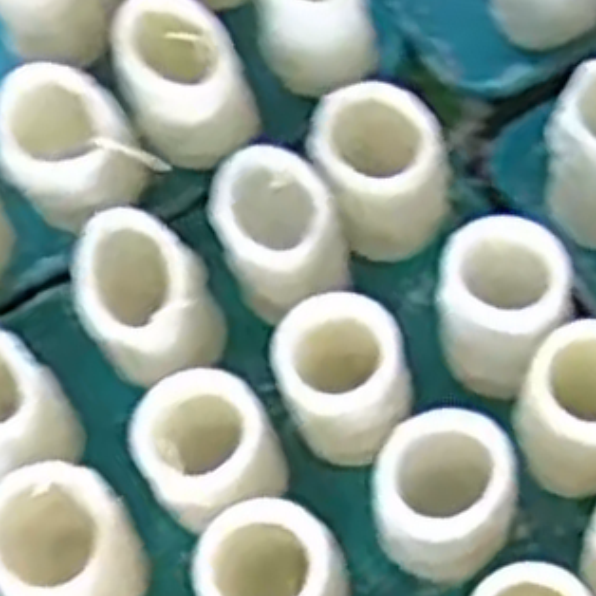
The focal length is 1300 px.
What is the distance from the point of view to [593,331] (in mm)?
616

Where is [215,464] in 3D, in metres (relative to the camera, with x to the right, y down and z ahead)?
(-0.038, 0.079, 0.631)

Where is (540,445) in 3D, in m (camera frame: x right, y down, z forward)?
(0.122, 0.074, 0.649)

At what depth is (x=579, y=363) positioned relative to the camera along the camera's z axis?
2.006 feet

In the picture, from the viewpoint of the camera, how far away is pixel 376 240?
0.716 meters

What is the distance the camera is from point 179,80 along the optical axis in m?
0.705

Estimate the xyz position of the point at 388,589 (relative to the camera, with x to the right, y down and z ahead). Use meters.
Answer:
(0.049, 0.156, 0.703)

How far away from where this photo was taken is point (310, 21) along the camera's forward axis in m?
0.730

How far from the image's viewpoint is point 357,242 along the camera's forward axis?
719 mm

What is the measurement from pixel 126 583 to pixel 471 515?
0.180 metres

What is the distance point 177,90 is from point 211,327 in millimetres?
131

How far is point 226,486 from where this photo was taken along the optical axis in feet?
2.062

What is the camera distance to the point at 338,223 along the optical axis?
0.705 metres

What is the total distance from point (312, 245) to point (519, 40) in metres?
0.214

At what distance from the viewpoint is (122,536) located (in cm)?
65.6
